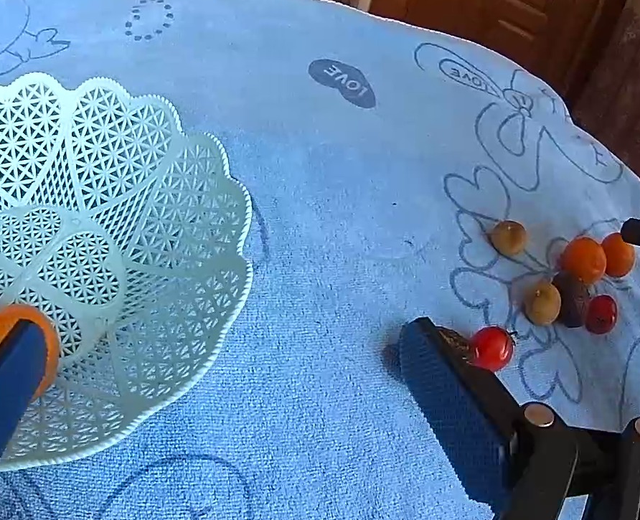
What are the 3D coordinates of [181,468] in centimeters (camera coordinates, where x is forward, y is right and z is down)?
(16.3, -5.2, 8.9)

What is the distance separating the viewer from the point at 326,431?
196 millimetres

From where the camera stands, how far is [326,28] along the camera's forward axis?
45.4 cm

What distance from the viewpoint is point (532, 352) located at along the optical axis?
0.263 m

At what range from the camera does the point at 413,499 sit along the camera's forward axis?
0.607 feet

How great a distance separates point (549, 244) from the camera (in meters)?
0.342

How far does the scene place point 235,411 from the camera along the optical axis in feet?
0.620

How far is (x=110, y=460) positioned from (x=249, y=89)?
302 millimetres

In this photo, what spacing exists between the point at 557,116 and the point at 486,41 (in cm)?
99.5

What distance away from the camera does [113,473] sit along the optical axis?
5.94 inches

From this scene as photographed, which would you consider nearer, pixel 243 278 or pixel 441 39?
pixel 243 278

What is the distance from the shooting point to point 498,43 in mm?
1301

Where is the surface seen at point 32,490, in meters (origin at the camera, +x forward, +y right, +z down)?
(0.133, -0.107, 0.099)

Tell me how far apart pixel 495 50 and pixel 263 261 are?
1437 mm

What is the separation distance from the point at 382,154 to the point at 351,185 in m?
0.052

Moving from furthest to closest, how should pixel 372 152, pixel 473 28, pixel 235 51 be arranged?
pixel 473 28 → pixel 235 51 → pixel 372 152

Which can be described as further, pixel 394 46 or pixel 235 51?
pixel 394 46

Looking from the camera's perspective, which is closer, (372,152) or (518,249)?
(518,249)

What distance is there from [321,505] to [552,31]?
1.575m

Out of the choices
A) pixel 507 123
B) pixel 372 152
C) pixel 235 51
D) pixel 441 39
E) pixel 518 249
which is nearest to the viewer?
pixel 518 249

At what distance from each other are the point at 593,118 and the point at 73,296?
4.615 ft

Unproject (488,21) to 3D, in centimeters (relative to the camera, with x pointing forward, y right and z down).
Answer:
(126.1, 61.5, -76.1)

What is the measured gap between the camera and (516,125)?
449mm
